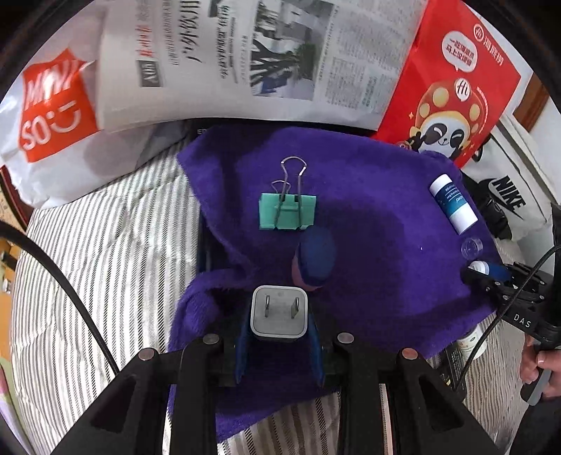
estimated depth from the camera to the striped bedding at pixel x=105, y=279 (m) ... 0.13
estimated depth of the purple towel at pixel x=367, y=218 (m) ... 0.18
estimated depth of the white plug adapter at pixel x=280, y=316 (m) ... 0.10
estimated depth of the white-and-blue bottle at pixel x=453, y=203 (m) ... 0.20
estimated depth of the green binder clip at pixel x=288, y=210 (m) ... 0.16
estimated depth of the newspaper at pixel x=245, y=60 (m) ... 0.12
